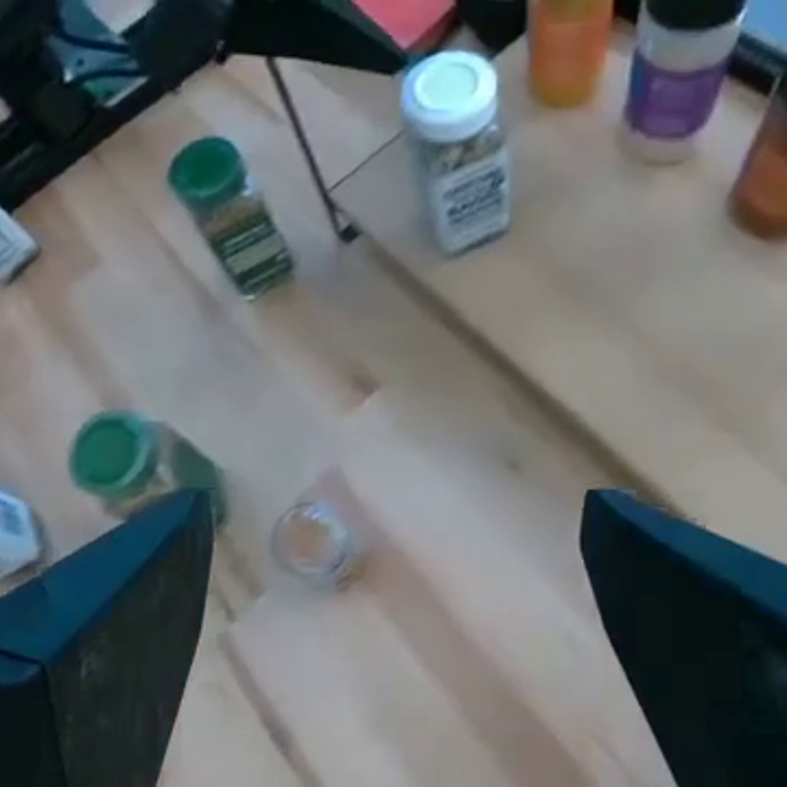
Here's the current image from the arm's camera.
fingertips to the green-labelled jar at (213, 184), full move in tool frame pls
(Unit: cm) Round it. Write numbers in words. Eight centimetres to the left, three centimetres up, thirty-two centimetres forward.
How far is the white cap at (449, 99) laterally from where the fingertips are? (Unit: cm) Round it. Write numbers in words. Four centimetres to the right.
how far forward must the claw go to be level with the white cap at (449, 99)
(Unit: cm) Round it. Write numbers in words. Twenty-six centimetres.
